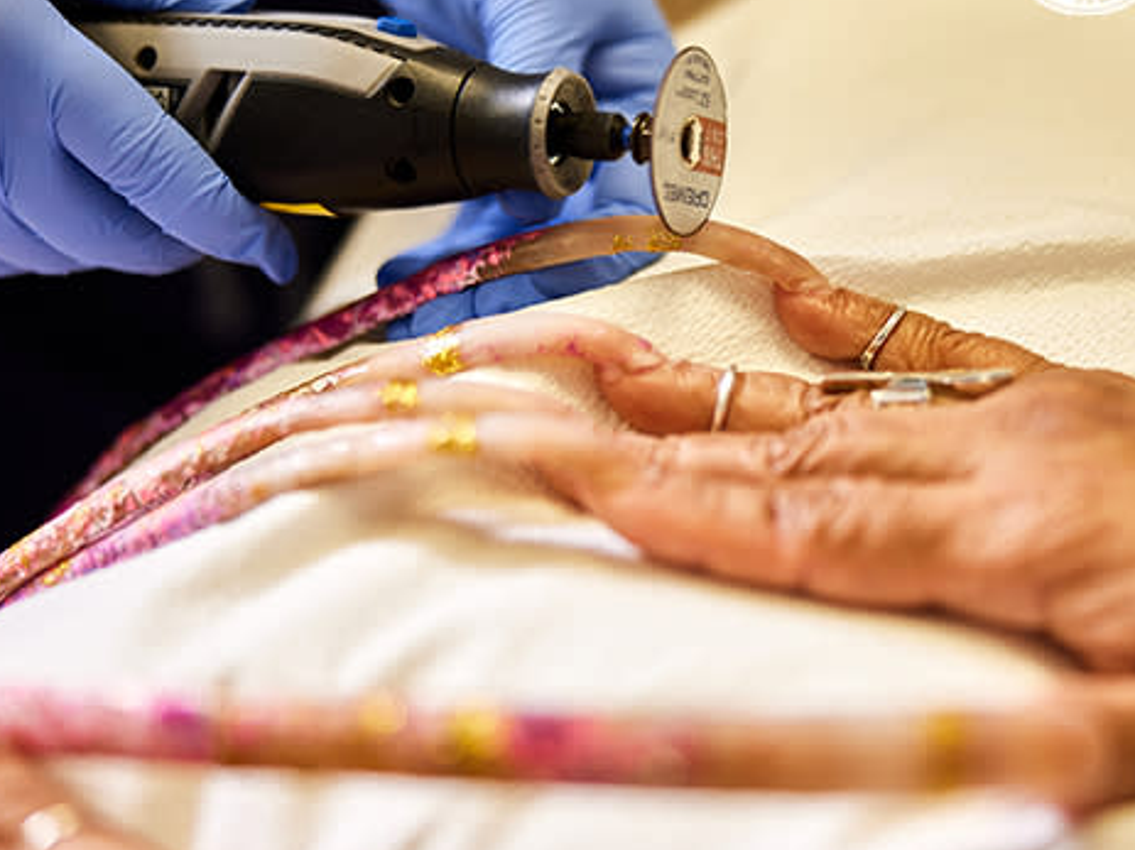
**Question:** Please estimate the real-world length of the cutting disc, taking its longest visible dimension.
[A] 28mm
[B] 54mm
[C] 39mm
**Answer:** C

